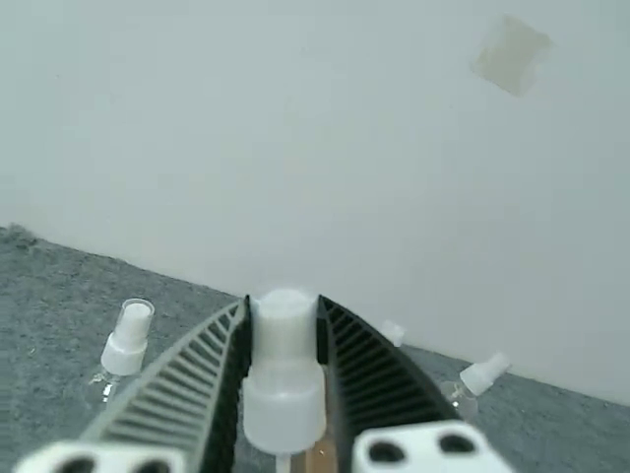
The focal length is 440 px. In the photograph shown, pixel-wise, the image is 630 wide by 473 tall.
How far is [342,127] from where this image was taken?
22.99 inches

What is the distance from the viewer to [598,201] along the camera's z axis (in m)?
0.61

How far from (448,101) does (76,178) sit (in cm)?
51.8

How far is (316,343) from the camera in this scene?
13.2cm

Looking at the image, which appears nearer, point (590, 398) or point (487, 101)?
point (487, 101)

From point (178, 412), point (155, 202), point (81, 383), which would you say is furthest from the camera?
point (155, 202)

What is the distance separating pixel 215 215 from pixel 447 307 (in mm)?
397

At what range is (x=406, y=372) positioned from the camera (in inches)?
3.76

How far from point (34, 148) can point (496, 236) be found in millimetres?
656

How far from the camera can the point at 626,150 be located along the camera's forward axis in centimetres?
58.1

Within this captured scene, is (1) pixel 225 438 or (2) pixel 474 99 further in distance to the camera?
(2) pixel 474 99

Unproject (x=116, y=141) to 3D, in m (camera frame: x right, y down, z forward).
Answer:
(-0.266, -0.135, 0.606)

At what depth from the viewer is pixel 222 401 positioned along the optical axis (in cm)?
9.3

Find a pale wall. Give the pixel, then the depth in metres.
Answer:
(295, 149), 0.599 metres

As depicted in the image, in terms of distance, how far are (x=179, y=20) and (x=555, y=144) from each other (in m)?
0.49

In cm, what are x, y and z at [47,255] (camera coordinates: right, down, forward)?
(-35.7, 2.0, 60.1)

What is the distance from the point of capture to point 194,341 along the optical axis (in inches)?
4.24

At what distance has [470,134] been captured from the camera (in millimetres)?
582
